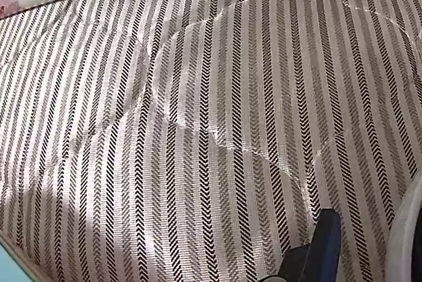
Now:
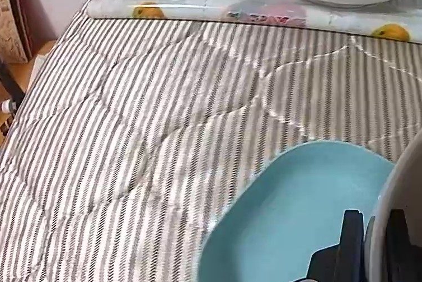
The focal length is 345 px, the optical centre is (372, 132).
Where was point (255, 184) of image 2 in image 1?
out of view
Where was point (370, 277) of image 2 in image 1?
on the gripper
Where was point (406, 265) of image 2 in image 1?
on the gripper
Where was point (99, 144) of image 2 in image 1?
out of view
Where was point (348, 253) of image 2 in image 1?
on the gripper
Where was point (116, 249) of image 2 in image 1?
out of view
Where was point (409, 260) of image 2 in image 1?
on the gripper
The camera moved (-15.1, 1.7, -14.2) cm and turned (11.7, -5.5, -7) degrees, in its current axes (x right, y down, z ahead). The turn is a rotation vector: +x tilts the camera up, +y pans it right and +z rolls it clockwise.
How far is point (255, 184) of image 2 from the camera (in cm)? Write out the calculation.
In image 1: out of view, so can't triangulate
Depth ~ 18.3 cm
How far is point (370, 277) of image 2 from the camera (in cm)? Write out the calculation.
In image 1: it moves with the camera, so can't triangulate
Depth ~ 8.8 cm
